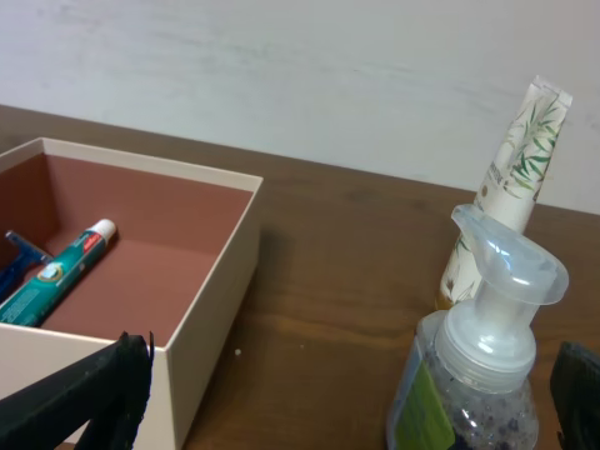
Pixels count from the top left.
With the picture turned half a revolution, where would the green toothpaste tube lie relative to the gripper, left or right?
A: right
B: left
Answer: A
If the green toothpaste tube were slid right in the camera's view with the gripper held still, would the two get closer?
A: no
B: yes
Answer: B
